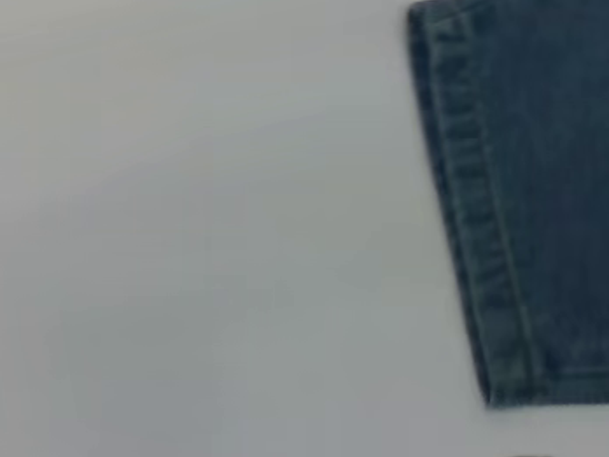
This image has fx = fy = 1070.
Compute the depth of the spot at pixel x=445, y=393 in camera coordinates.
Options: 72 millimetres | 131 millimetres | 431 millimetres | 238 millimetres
431 millimetres
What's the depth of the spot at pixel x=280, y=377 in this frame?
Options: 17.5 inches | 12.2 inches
17.5 inches
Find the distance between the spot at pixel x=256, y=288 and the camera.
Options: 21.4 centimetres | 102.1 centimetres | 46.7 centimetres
46.7 centimetres
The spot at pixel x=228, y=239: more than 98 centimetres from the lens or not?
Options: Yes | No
No
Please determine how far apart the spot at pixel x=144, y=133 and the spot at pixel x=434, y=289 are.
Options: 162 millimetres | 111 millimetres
162 millimetres
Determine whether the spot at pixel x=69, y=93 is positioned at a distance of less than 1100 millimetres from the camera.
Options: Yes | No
Yes
